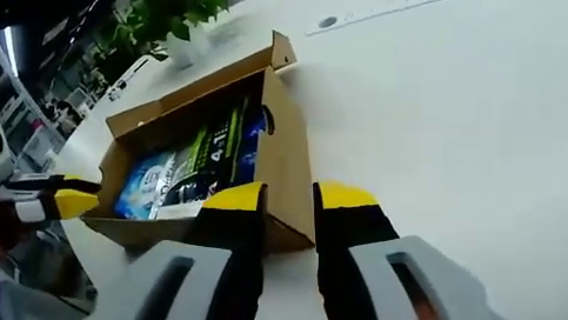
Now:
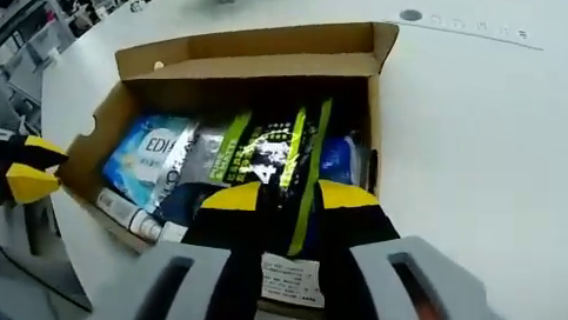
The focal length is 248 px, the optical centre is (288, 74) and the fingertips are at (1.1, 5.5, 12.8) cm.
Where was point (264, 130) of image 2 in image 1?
[213, 138]
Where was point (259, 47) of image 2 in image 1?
[205, 88]
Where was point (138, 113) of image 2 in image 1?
[134, 163]
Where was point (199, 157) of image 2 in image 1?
[178, 170]
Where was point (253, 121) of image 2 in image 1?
[207, 136]
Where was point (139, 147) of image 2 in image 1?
[140, 186]
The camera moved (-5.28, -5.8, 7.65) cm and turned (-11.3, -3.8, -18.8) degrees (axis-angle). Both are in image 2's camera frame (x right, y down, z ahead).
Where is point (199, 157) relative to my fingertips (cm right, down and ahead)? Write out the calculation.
In image 1: (178, 170)
Lens distortion: large, but it has little effect on this depth
With the camera's turn undone = (178, 170) rotated by (11.3, 3.8, 18.8) degrees = (185, 82)
Disparity in y = 82 - 157 = -75 px
Pixels from centre = 82 - 74 = 8 px
Depth = (focal length * move down - pixels from centre * move ahead) / disparity = (248 * (-5.8) - 8 * 7.65) / (-75) = (-1438.4 - 61.2) / (-75) = -1499.6 / (-75) = 20.0 cm
Right of the camera ~ -7.8 cm
Down from the camera ~ 7.3 cm
From the fingertips = (right, down, depth) - fingertips = (-7.8, 7.3, 20.0) - (1.1, 5.5, 12.8) = (-8.9, 1.8, 7.2) cm
If I closed now, would that point be between the fingertips? no
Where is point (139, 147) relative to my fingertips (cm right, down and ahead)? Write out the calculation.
In image 1: (140, 186)
Lens distortion: large, but it has little effect on this depth
With the camera's turn undone = (140, 186) rotated by (11.3, 3.8, 18.8) degrees = (149, 84)
Disparity in y = 84 - 147 = -63 px
Pixels from centre = 84 - 74 = 10 px
Depth = (focal length * move down - pixels from centre * move ahead) / disparity = (248 * (-5.8) - 10 * 7.65) / (-63) = (-1438.4 - 76.5) / (-63) = -1514.9 / (-63) = 24.0 cm
Right of the camera ~ -17.1 cm
Down from the camera ~ 8.5 cm
From the fingertips = (right, down, depth) - fingertips = (-17.1, 8.5, 24.0) - (1.1, 5.5, 12.8) = (-18.2, 3.0, 11.2) cm
If I closed now, would that point be between the fingertips? no
